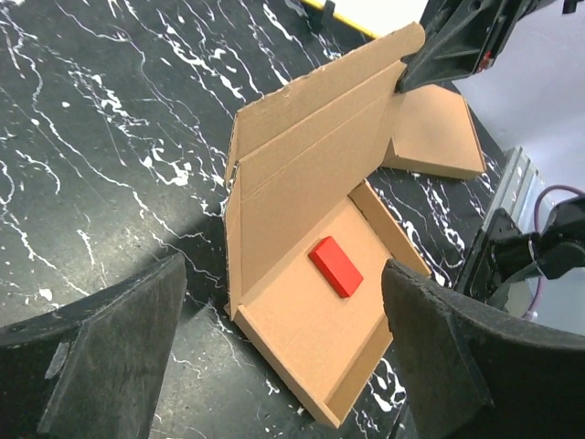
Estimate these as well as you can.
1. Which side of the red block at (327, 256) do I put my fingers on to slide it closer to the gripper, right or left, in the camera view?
Right
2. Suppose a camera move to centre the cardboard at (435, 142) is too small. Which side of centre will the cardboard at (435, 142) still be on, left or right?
Right
